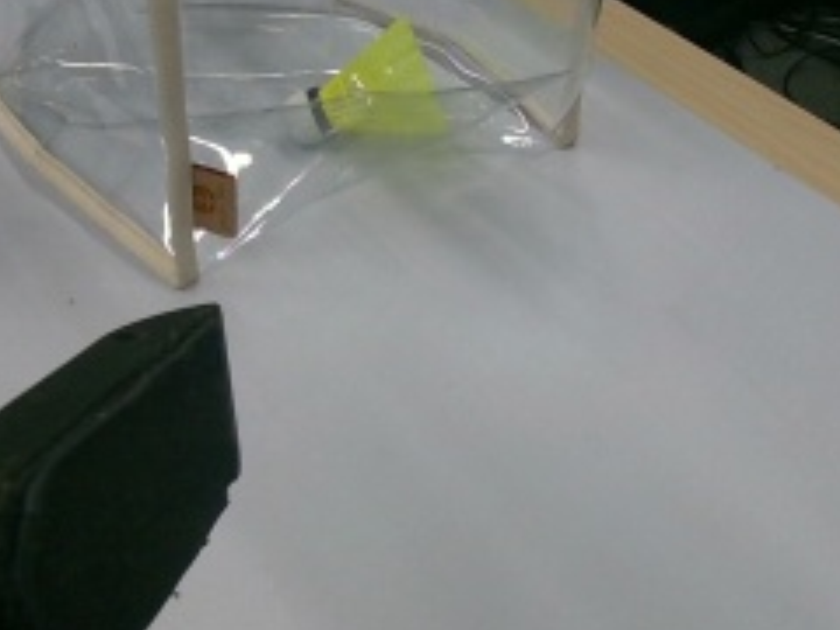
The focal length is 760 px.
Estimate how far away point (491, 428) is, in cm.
29.5
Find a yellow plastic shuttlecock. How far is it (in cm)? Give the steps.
Location: (376, 99)
Edges: (315, 118), (428, 72)
Size in pixels = sqrt((428 - 315)^2 + (118 - 72)^2) = 122 px
Actual size: about 6.2 cm
Distance = focal length * actual size / size in pixels = 760 * 6.2 / 122 = 38.6 cm
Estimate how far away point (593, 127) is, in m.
0.43
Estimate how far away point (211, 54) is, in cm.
43.7
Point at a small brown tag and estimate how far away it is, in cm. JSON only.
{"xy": [215, 204], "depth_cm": 30.5}
